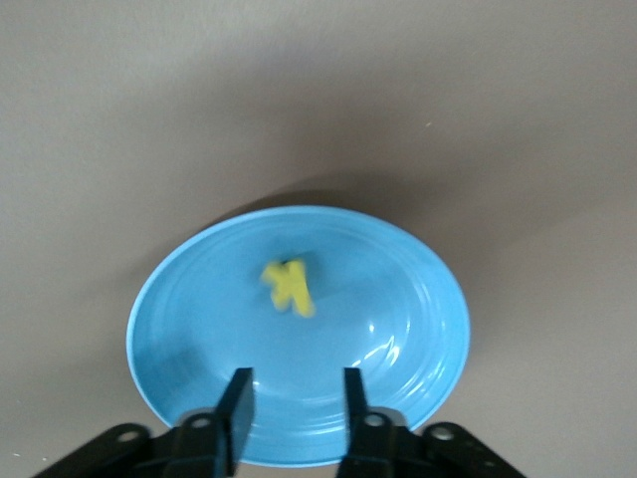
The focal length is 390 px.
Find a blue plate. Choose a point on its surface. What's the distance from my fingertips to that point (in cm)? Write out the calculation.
Where the fingertips would meet: pixel (297, 389), depth ~ 16.4 cm
Blue plate: pixel (390, 319), depth ~ 23.7 cm
Ahead = object depth - fingertip depth = 23.7 - 16.4 = 7.3 cm
Right of the fingertips ~ 5.3 cm
Down from the fingertips ~ -1.6 cm
Total distance = sqrt(ahead**2 + right**2 + down**2) = sqrt(7.3**2 + 5.3**2 + (-1.6)**2) = 9.2 cm
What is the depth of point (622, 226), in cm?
23.2
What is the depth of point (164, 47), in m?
0.171
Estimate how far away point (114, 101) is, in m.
0.179
